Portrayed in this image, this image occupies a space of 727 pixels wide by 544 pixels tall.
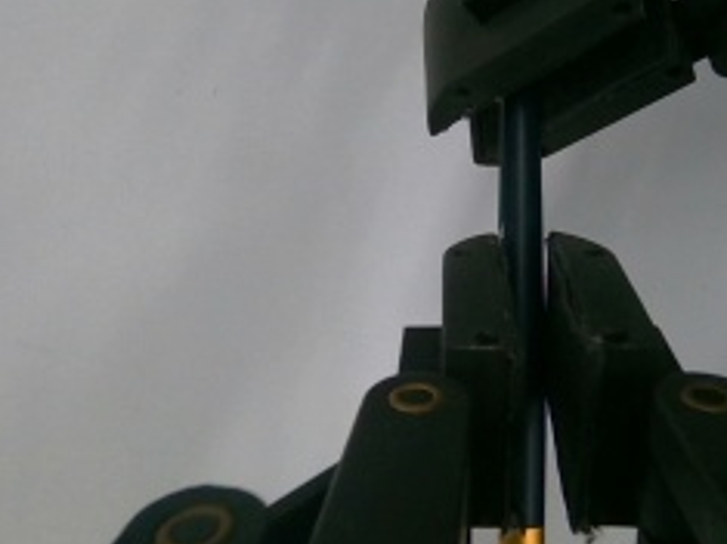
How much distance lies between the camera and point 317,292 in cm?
17.7

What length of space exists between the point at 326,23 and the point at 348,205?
0.167ft

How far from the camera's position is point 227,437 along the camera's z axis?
17.3cm

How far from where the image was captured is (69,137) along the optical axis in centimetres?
18.2

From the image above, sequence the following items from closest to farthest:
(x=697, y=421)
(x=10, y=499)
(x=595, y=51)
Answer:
(x=697, y=421), (x=595, y=51), (x=10, y=499)

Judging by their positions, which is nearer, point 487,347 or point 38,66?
point 487,347

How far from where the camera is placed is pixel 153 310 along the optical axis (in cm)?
17.7

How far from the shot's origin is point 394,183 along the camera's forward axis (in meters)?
0.179

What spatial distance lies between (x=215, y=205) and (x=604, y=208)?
0.340ft

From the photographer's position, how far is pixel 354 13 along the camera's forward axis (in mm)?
184

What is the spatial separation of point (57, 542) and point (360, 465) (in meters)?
0.139

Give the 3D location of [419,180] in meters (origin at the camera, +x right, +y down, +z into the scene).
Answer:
(0.015, -0.024, 0.179)

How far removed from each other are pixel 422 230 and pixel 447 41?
0.075 m

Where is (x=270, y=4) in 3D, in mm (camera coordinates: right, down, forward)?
(-25, -73, 185)

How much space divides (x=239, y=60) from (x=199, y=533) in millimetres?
148

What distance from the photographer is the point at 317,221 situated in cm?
17.9

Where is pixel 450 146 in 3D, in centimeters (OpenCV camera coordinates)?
(2.4, -3.4, 18.0)

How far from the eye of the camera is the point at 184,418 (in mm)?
174

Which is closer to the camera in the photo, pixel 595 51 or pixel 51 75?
pixel 595 51

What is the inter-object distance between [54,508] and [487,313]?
137 mm

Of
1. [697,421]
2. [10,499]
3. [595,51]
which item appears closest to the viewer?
[697,421]

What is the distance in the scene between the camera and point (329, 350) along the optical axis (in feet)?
0.574

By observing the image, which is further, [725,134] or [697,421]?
[725,134]
